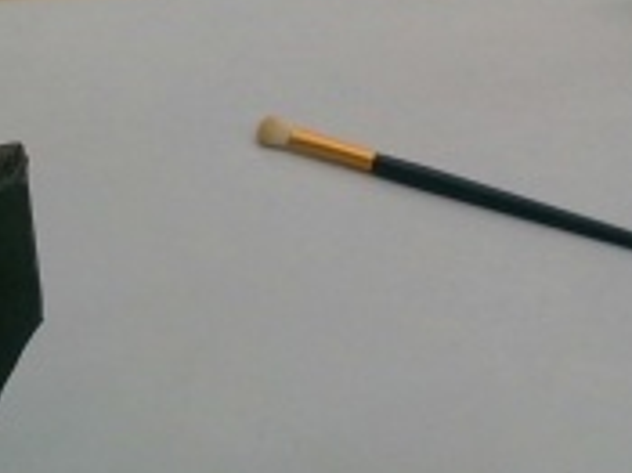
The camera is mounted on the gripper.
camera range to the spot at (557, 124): 35.4 cm
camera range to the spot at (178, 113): 32.1 cm
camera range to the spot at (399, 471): 18.9 cm
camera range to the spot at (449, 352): 22.4 cm
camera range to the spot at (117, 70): 34.8 cm
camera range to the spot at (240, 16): 42.1 cm
